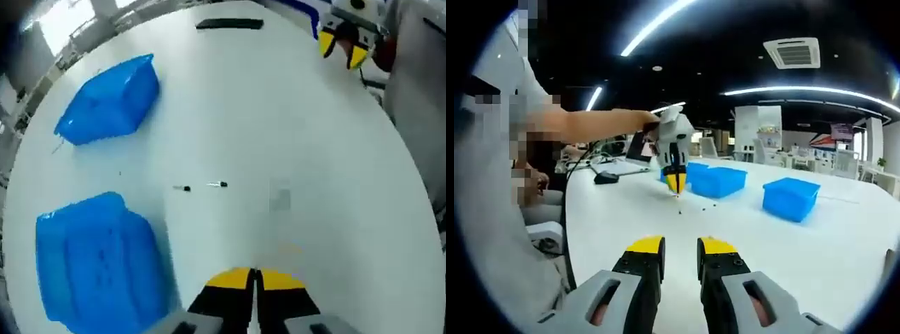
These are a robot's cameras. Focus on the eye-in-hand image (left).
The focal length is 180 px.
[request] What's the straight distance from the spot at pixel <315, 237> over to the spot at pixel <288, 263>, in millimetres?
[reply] Approx. 33 mm
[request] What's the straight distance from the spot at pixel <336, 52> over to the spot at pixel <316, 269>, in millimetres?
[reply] Approx. 419 mm
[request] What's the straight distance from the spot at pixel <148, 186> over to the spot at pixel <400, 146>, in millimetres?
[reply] Approx. 331 mm
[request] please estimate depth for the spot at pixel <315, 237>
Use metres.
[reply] Approx. 0.13 m
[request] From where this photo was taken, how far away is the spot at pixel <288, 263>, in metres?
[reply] Approx. 0.13 m
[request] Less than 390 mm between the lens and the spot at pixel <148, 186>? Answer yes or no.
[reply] Yes
